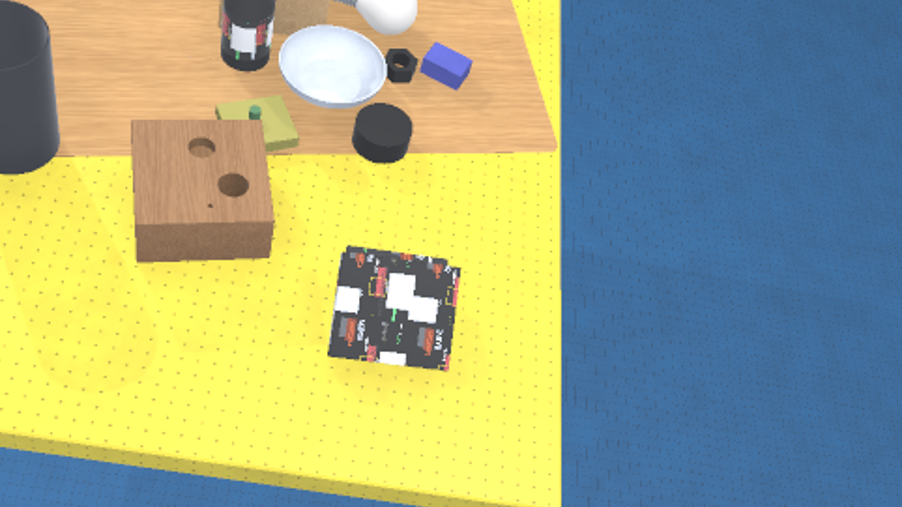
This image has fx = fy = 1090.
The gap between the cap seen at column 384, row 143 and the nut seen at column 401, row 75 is 5.6cm.
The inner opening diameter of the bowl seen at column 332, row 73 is 10.3cm.
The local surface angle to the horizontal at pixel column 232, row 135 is 0 degrees.
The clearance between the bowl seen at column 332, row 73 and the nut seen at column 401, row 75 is 0.9cm.
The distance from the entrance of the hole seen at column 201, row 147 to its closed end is 1.1cm.
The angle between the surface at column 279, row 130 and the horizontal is 2 degrees.
